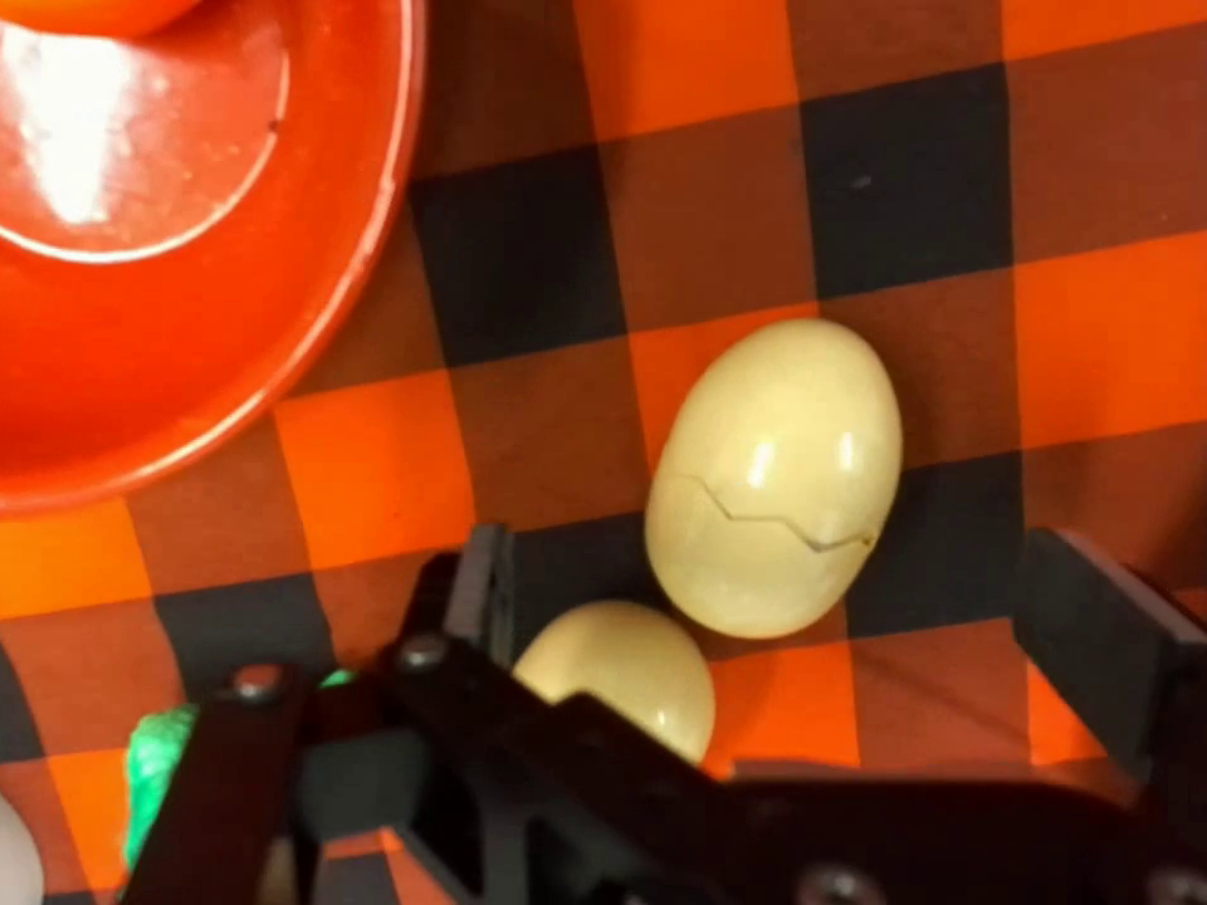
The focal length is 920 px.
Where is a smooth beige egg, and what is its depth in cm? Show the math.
Location: (782, 454)
Endpoints: (716, 630), (838, 325)
Apparent size = sqrt((838 - 716)^2 + (630 - 325)^2) = 328 px
True size ≈ 6.0 cm
Distance = focal length * true size / apparent size = 920 * 6.0 / 328 = 16.8 cm
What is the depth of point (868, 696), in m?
0.218
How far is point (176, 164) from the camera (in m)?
0.187
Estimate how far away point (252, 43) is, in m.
0.180
